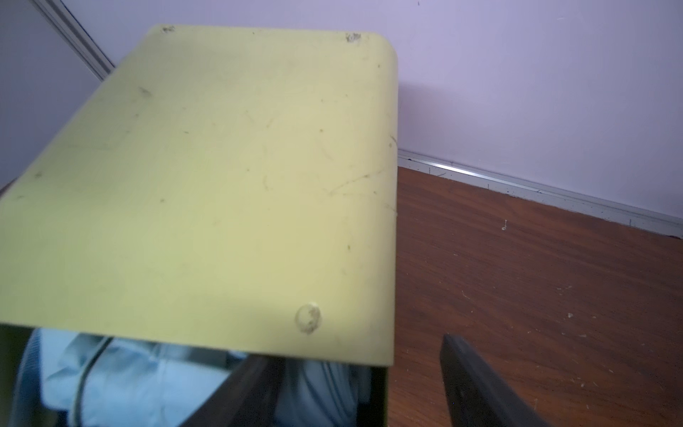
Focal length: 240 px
distance from camera to the blue umbrella at (122, 373)?
1) 86 mm 2) 41 mm
1)
If you stretched a string from the spot at (498, 272) straight to the spot at (331, 395), how long would it be?
1) 665 mm 2) 1389 mm 3) 318 mm
3)
When you look at this picture and think about how far things are from the camera, which would you say is nearer, the spot at (237, 357) or the spot at (586, 366)?
1) the spot at (237, 357) 2) the spot at (586, 366)
1)
Looking at this photo, is the spot at (253, 38) farther from the camera than the spot at (331, 395)?
1) No 2) Yes
2)
